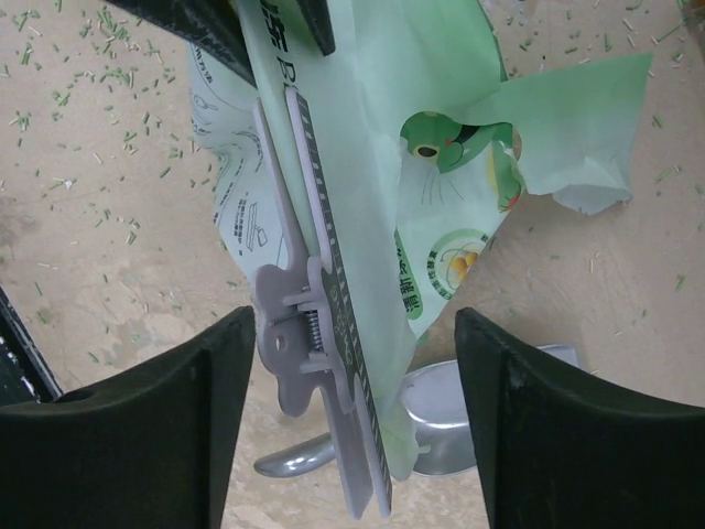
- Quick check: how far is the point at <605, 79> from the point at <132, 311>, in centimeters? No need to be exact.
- It comes to 36 cm.
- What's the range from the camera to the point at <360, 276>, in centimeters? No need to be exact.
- Close to 16 cm.
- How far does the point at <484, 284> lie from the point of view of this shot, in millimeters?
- Looks like 305 mm.
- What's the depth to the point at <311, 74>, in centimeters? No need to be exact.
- I'd estimate 15 cm.
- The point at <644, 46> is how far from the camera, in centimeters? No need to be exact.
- Estimated at 27 cm.
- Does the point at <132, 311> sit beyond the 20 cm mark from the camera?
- yep
